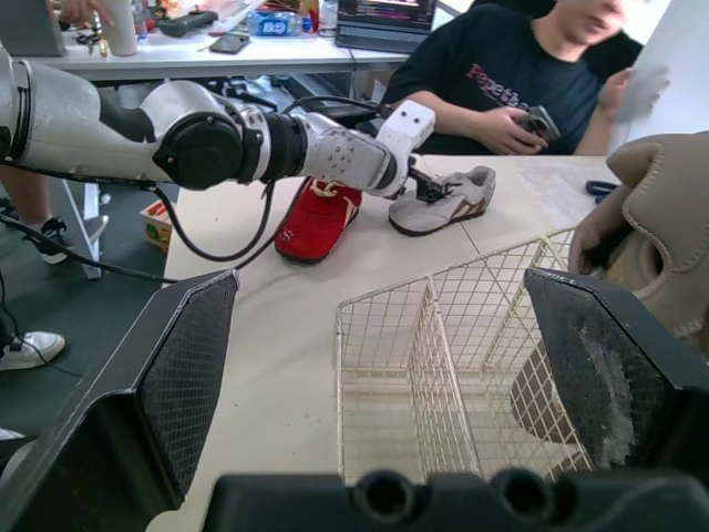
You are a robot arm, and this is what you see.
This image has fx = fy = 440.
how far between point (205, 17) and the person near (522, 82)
around 93.1 cm
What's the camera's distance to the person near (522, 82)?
around 91.3 cm
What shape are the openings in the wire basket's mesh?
Roughly square
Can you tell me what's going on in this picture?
A robot arm reaches toward a red shoe and a grey shoe on a pale table beside a wire basket, with a person in a dark T-shirt behind it and black gripper jaws in the foreground.
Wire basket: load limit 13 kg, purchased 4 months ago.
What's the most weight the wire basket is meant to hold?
13 kg
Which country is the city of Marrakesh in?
Morocco
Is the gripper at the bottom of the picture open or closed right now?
Open
